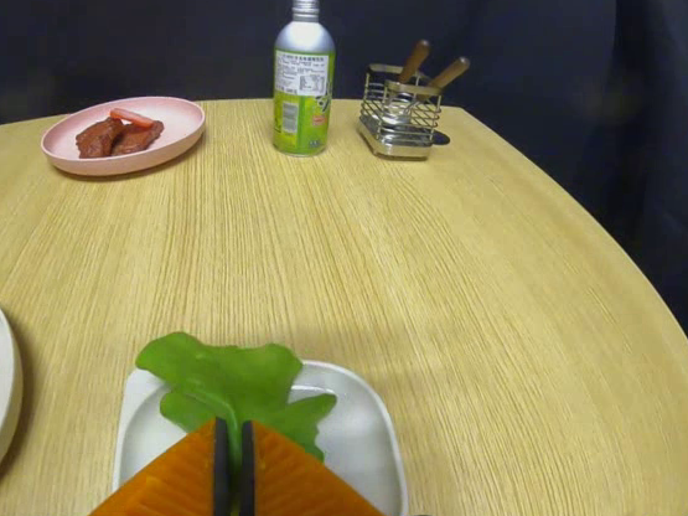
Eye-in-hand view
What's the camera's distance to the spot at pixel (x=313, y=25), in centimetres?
34.5
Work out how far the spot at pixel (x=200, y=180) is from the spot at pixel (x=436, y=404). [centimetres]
31.8
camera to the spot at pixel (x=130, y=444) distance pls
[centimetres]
15.4
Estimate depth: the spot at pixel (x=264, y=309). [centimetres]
25.9
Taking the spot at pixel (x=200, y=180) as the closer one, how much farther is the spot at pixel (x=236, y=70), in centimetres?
21.6
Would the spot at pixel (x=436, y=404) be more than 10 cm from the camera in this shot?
Yes.
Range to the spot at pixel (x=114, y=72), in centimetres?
54.8
